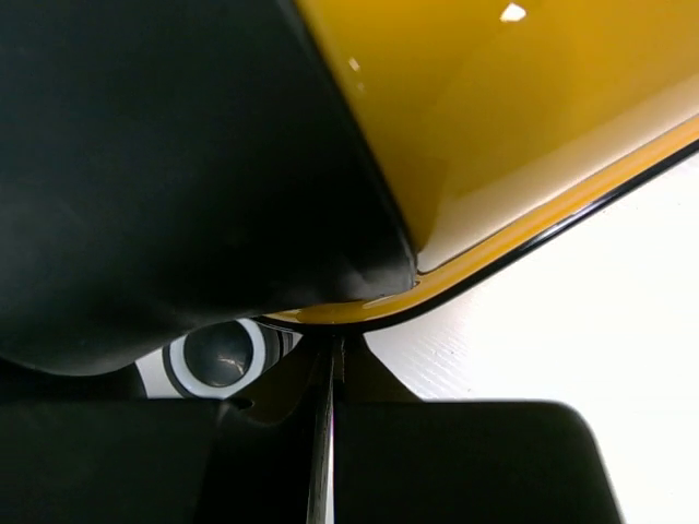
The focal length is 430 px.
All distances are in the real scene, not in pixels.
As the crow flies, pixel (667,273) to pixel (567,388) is 80 millimeters.
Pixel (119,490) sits 30 millimeters from the camera.
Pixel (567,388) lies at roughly 222 millimeters from the camera.
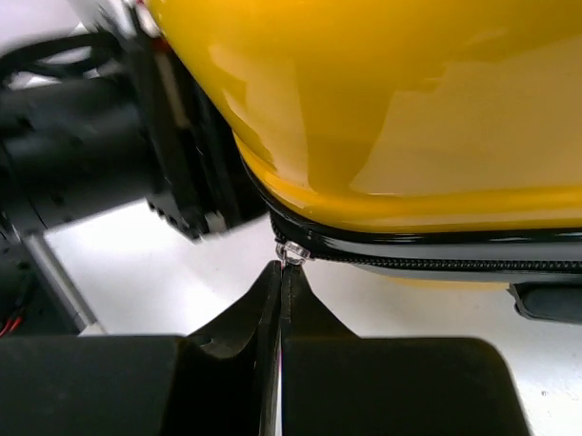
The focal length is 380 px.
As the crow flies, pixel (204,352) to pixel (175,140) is 119 millimeters.
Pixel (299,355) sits 33 millimeters from the camera.
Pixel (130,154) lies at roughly 147 millimeters from the camera.
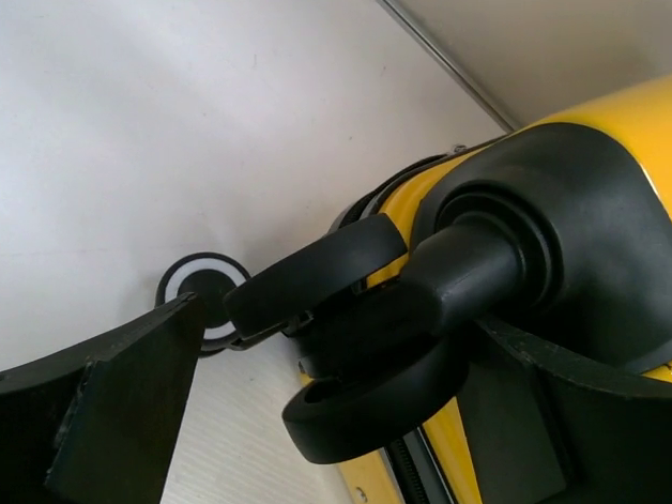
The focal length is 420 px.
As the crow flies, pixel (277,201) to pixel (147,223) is 90 millimeters.
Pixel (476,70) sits 451 millimeters from the camera.
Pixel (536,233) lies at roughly 108 millimeters from the camera.
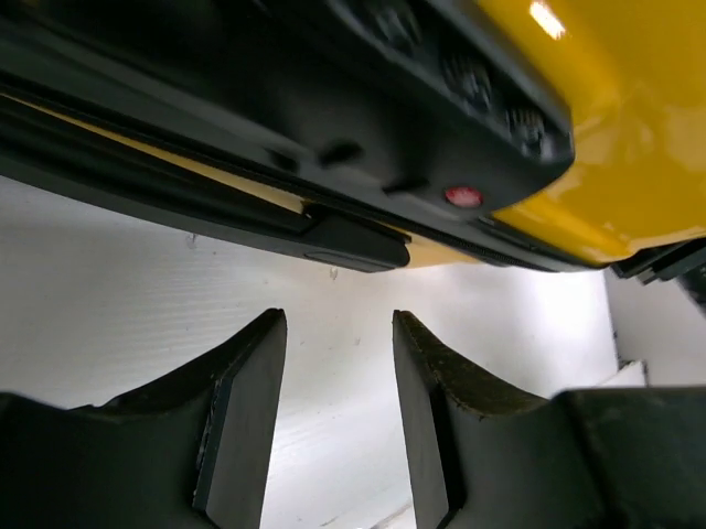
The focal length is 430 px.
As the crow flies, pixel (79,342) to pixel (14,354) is 21 millimeters.
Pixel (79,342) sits 178 millimeters from the camera.
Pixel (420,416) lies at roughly 87 millimeters from the camera.
